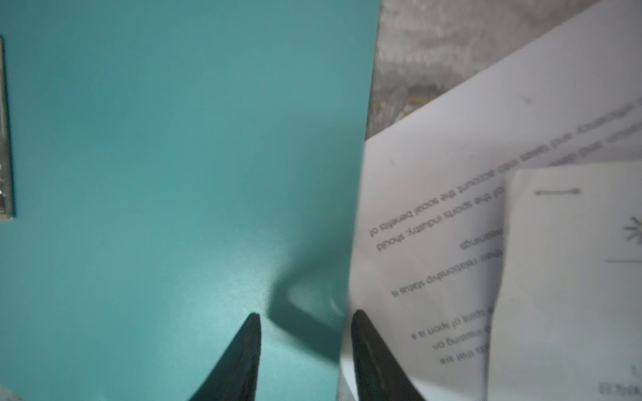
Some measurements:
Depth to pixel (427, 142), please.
8.6cm
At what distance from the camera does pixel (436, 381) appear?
9.2cm
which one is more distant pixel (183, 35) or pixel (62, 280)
Pixel (62, 280)
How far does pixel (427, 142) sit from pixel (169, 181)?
11.4cm
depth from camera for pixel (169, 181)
10.7cm
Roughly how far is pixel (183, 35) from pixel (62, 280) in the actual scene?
14.0cm
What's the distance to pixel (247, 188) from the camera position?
10.1cm
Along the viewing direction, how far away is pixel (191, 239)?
10.8cm
